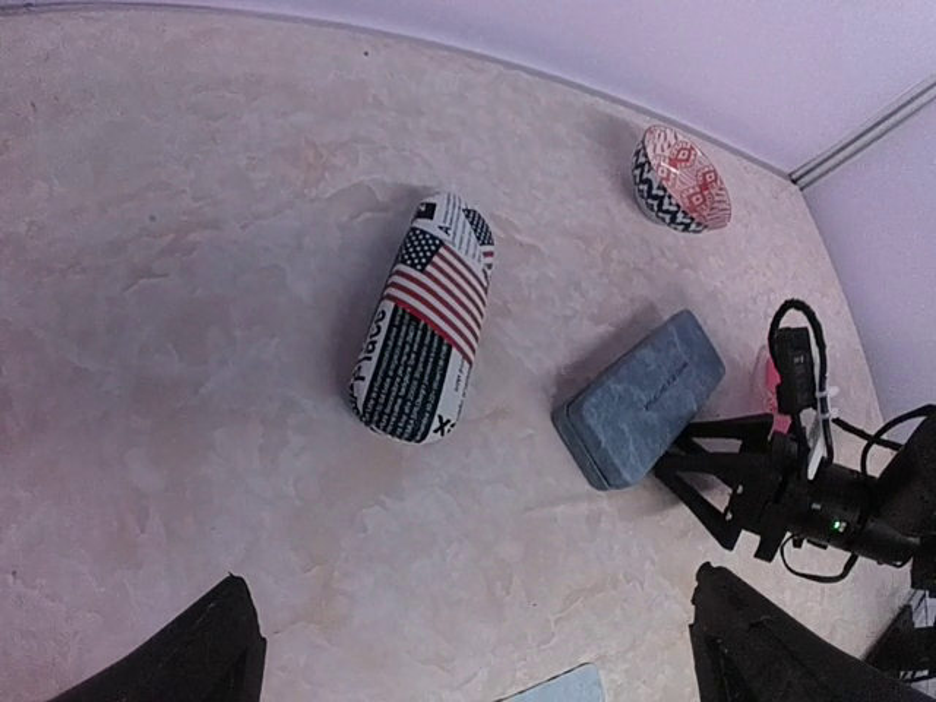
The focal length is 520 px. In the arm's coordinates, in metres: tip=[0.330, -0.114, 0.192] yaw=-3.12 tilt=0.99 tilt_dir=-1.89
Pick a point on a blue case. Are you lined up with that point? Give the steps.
Blue case: at (622, 423)
Where the gripper would land if lowered straight down: (322, 590)
Gap right in the image ≈ 0.178 m
Gap up in the image ≈ 0.102 m
Image right, in the arm's axes = (cos(yaw), sin(yaw)) = (cos(-3.12), sin(-3.12)) = (-1.000, -0.022)
Image up, in the arm's axes = (-sin(yaw), cos(yaw)) = (0.022, -1.000)
Move = gap right * image right + gap up * image up = 0.178 * (-1.000, -0.022) + 0.102 * (0.022, -1.000) = (-0.176, -0.106) m
Target = tip + move = (0.330, -0.114) + (-0.176, -0.106) = (0.154, -0.220) m
Distance to move = sqrt((-0.176)^2 + (-0.106)^2) = 0.205 m
Lined up (within 0.02 m)? 0.205 >= 0.02, so no
